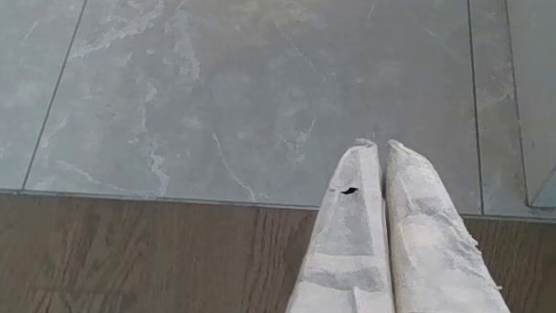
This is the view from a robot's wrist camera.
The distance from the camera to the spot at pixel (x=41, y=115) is 0.894 metres.
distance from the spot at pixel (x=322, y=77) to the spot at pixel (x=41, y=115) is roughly 0.416 metres
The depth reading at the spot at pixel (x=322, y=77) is 0.906 metres.
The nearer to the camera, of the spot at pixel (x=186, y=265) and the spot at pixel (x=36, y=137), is the spot at pixel (x=186, y=265).
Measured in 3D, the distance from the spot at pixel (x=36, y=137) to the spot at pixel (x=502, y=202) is 0.660 metres.
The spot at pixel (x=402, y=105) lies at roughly 0.871 metres from the camera.
